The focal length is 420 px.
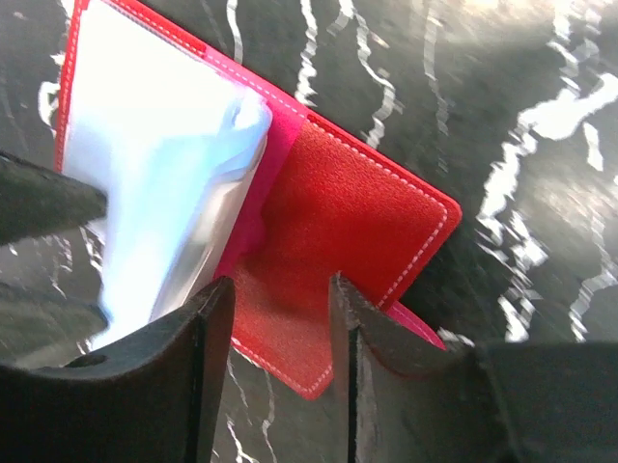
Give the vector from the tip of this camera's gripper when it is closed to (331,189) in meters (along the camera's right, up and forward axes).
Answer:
(0.018, 0.033, -0.006)

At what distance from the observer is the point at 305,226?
15.1cm

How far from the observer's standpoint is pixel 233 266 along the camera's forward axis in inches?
6.69

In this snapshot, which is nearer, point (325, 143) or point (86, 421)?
point (86, 421)

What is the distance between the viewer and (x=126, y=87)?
0.534 feet

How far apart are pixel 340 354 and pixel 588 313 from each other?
3.04 inches

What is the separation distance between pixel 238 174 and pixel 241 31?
0.156 ft

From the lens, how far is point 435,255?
5.52 inches

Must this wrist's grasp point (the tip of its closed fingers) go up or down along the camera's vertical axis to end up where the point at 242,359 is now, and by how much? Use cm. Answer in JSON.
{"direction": "down", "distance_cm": 4.0}

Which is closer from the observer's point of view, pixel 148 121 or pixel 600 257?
pixel 600 257

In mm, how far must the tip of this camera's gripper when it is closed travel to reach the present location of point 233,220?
31

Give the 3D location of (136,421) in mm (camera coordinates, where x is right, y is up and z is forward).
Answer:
(-25, -28, 60)

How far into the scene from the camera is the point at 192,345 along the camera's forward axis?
93 millimetres

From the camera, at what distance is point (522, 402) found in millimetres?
31

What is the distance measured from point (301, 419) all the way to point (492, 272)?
11.1 centimetres

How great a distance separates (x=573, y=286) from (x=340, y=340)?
0.239ft

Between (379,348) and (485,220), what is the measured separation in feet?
0.229

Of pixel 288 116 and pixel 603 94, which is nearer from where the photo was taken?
pixel 603 94

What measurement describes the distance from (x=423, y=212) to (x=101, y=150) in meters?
0.136

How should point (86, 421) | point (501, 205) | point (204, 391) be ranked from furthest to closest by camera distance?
point (501, 205)
point (204, 391)
point (86, 421)

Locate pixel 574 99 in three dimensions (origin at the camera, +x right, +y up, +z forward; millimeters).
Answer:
(70, 35, 111)

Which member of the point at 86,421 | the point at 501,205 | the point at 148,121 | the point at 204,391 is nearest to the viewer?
the point at 86,421

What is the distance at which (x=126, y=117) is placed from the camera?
6.54 inches

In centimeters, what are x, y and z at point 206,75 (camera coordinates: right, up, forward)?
(-3.6, 5.5, 14.7)

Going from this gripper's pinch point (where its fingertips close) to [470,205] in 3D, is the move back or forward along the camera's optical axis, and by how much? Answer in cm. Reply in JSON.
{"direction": "back", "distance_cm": 1.9}

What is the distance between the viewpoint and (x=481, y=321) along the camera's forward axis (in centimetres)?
14.1

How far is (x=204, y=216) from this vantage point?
149 mm
